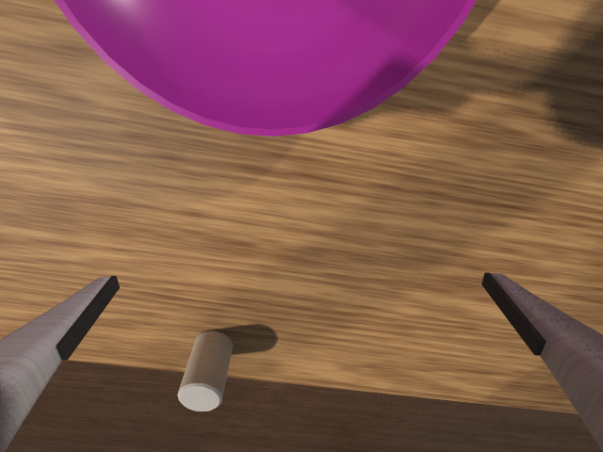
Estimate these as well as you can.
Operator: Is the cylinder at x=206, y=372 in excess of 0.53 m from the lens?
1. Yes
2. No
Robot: 2.
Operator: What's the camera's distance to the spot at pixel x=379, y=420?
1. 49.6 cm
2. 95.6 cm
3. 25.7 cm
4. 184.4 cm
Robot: 4.
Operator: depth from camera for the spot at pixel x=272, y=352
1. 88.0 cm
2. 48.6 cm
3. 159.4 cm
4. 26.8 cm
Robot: 4.
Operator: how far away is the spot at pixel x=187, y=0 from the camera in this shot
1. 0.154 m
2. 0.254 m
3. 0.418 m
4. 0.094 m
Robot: 1.
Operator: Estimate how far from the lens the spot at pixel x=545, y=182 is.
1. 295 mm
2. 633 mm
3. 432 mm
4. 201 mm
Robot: 4.
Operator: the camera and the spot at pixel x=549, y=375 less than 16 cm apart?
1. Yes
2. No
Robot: 2.
